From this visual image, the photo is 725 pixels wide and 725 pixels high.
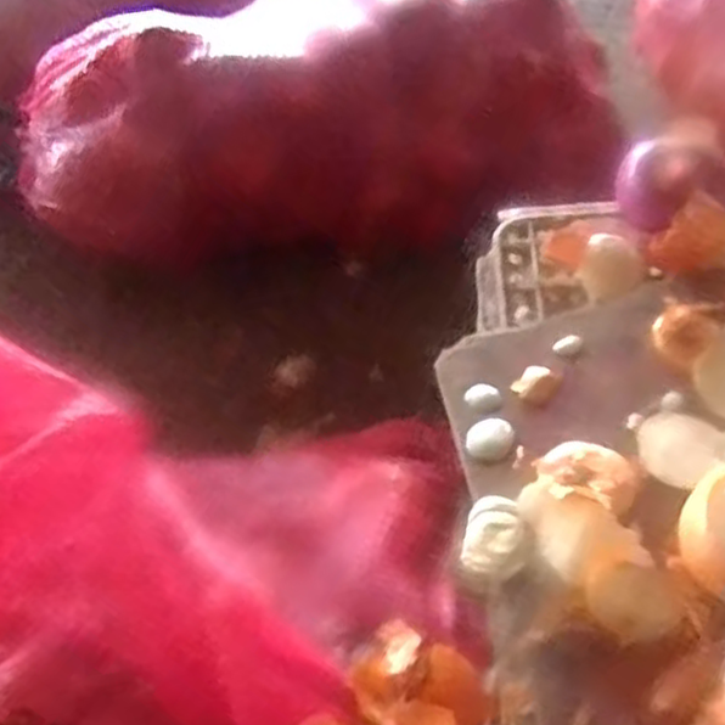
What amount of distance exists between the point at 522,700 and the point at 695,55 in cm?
85.2

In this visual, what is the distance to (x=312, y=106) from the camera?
954 mm

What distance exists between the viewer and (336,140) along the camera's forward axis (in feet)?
3.210

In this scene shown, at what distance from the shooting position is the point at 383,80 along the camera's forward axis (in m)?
0.947

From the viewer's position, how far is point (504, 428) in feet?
1.788

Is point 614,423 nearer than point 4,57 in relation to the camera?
Yes

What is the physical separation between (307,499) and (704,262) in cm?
35.8

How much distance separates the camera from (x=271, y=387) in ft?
3.405

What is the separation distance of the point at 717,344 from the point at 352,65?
53.4 centimetres

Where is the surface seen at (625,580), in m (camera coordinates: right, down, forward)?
(0.137, 0.114, 0.469)

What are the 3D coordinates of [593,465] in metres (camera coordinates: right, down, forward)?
(0.134, 0.060, 0.519)

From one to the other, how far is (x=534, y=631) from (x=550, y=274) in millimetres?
282

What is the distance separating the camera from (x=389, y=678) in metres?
0.583

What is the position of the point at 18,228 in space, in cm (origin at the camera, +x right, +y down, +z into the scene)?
(-43.8, -17.1, 111.4)

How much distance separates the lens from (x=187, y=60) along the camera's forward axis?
886 mm

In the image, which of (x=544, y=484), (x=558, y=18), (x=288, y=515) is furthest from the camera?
(x=558, y=18)

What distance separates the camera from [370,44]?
36.60 inches

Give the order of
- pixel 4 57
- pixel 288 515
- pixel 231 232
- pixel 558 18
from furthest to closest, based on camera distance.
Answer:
pixel 4 57 → pixel 231 232 → pixel 558 18 → pixel 288 515

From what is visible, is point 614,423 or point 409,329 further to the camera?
point 409,329

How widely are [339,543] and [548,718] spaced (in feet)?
0.823

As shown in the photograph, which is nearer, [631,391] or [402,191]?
[631,391]

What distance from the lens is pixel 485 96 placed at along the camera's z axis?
0.948 meters

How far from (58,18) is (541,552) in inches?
38.55
